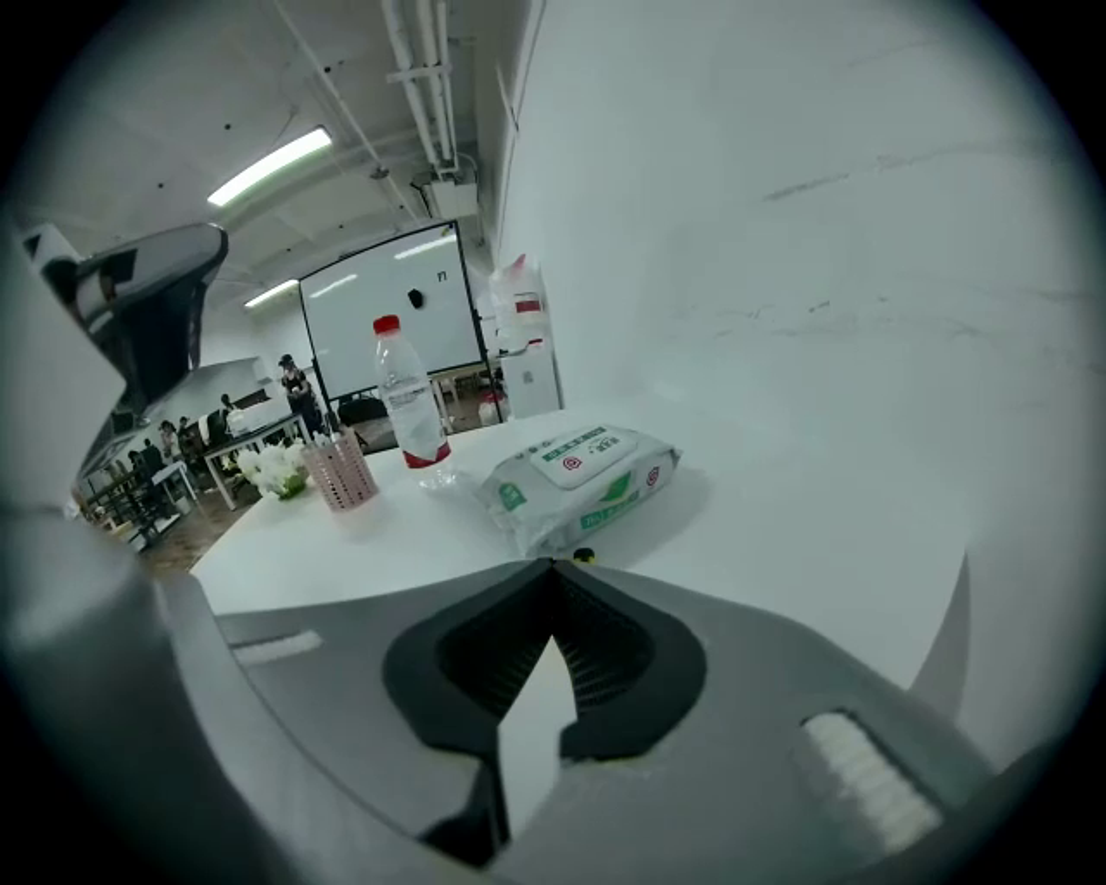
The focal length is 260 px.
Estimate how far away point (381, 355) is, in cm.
26.6
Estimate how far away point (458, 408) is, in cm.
405.0
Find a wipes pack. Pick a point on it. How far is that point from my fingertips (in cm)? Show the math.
Where the fingertips would meet: at (538, 556), depth: about 10.7 cm
Wipes pack: at (562, 486), depth: about 21.2 cm
Forward = object depth - fingertip depth = 21.2 - 10.7 = 10.5 cm
Right of the fingertips: about 1.3 cm
Down from the fingertips: about -0.9 cm
Distance = sqrt(forward^2 + right^2 + down^2) = sqrt(10.5^2 + 1.3^2 + (-0.9)^2) = 10.6 cm
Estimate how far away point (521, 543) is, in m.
0.186
